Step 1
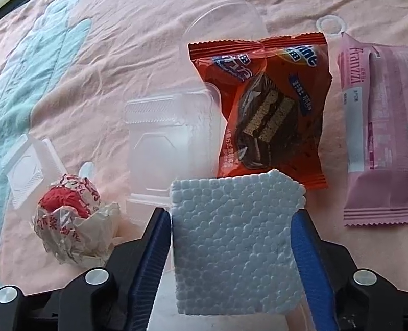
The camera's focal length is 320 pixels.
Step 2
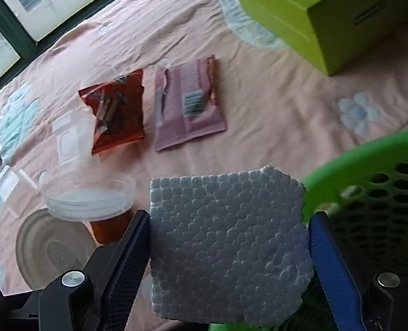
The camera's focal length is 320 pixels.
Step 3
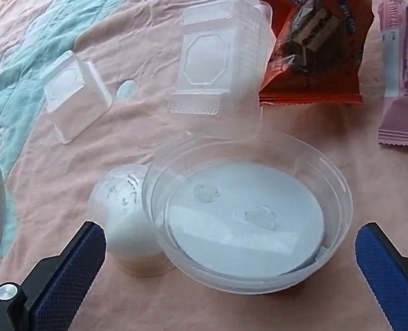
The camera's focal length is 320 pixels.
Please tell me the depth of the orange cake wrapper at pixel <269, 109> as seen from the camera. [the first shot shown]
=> 152 millimetres.
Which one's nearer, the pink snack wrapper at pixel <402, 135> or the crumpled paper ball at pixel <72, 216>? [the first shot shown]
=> The pink snack wrapper.
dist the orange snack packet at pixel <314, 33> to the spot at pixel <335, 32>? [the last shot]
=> 13 millimetres.
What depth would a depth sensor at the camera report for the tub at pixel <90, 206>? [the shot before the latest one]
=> 276 millimetres.
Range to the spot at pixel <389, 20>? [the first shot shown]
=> 203 millimetres.
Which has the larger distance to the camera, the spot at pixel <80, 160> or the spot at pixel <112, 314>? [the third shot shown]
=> The spot at pixel <80, 160>.
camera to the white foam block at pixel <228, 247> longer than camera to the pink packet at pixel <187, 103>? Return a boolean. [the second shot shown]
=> False
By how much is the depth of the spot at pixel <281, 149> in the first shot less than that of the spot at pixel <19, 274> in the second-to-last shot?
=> 167 millimetres.
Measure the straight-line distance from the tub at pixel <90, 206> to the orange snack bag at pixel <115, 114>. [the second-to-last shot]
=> 110 millimetres.
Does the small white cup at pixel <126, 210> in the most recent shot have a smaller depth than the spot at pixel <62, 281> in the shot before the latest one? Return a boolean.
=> False
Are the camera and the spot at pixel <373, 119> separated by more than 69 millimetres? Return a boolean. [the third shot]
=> True
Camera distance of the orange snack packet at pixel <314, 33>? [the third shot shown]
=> 153 millimetres.
